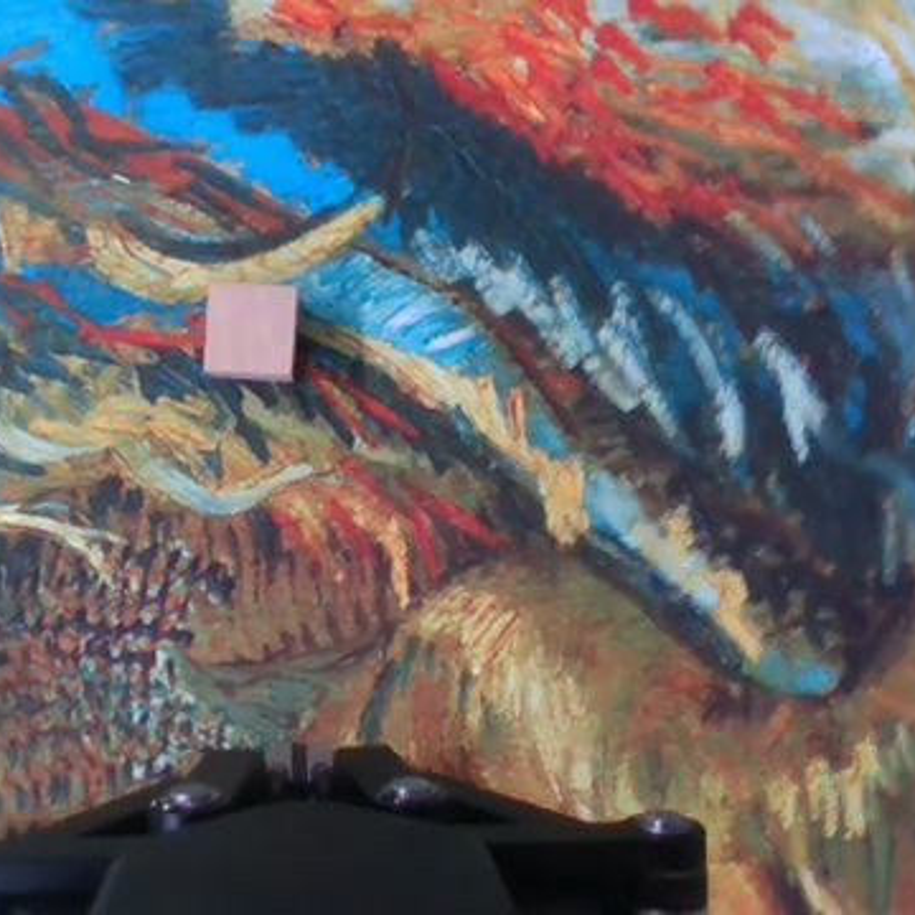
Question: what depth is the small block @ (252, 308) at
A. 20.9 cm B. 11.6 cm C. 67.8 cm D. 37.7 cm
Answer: D

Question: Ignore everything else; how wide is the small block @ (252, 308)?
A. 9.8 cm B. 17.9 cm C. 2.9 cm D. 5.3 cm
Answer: C

